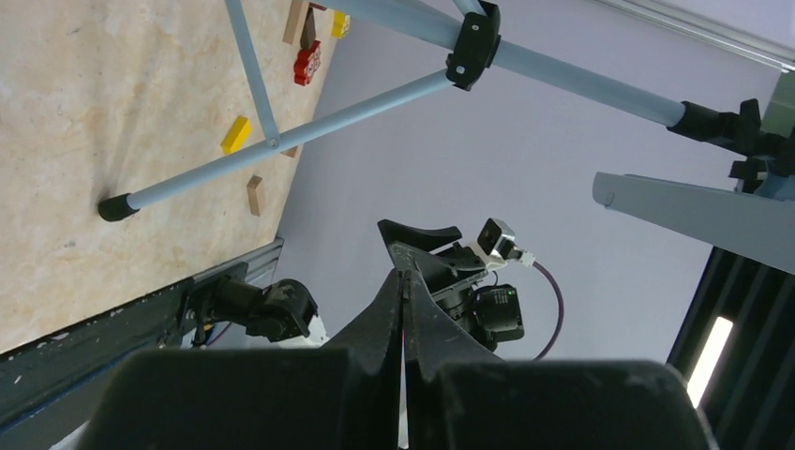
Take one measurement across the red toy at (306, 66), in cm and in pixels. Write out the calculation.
True size ≈ 7.6 cm
Endpoints: (300, 85), (315, 40)
Size in the image = sqrt((315 - 300)^2 + (85 - 40)^2) = 47 px
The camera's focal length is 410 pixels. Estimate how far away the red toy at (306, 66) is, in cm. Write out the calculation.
Depth = focal length * true size / size in the image = 410 * 7.6 / 47 = 66.3 cm
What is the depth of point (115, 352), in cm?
41.4
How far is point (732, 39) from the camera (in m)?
0.841
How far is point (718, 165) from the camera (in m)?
0.891
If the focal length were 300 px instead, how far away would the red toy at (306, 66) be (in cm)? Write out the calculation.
Depth = focal length * true size / size in the image = 300 * 7.6 / 47 = 48.5 cm
